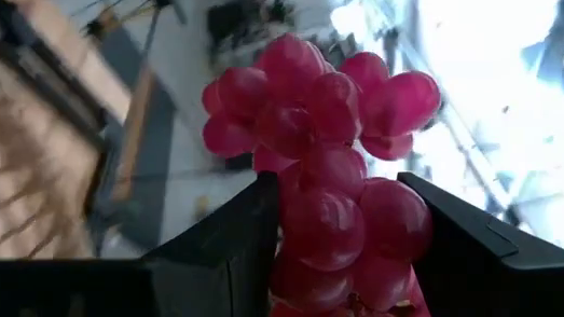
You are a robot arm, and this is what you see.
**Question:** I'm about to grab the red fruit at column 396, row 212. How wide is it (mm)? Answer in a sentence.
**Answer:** The red fruit at column 396, row 212 measures 16 millimetres across.

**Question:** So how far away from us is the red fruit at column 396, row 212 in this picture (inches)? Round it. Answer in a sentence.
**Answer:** From the viewpoint of this photo, the red fruit at column 396, row 212 is 3 inches away.

